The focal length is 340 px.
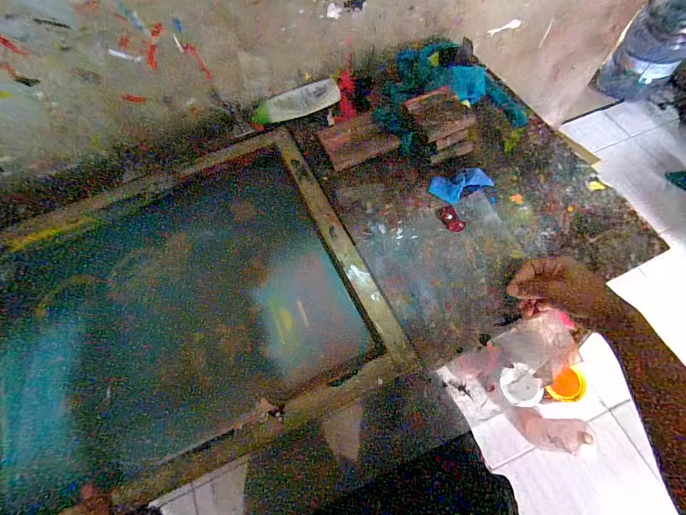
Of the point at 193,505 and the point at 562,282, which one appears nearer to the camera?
the point at 562,282

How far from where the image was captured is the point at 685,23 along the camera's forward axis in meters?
1.229

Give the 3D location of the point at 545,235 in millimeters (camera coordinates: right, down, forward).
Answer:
(319, -35, 531)

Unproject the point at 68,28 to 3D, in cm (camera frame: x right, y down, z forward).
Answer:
(-37.3, -31.1, 46.0)

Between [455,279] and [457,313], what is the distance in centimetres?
5.3

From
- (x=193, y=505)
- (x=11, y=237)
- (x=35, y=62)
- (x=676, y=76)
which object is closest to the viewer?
(x=35, y=62)

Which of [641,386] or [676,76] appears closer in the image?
[641,386]

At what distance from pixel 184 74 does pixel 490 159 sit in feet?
1.785

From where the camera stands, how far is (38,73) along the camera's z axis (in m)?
0.488

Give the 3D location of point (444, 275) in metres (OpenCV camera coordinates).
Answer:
(0.153, 0.028, 0.511)

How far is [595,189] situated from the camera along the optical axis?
56.4 cm

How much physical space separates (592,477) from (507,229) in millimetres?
777

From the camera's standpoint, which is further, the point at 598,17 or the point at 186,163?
the point at 598,17

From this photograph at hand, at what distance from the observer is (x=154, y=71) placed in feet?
1.808

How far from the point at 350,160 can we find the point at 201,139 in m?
0.272

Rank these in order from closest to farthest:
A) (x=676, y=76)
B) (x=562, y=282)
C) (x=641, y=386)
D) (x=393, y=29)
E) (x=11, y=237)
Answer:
1. (x=641, y=386)
2. (x=562, y=282)
3. (x=11, y=237)
4. (x=393, y=29)
5. (x=676, y=76)

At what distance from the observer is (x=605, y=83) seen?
4.537ft

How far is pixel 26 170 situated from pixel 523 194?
0.850m

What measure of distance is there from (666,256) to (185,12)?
1563 millimetres

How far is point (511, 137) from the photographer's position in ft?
2.004

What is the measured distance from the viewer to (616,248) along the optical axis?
514mm

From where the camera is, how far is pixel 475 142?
0.606m

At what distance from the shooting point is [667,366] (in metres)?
0.339
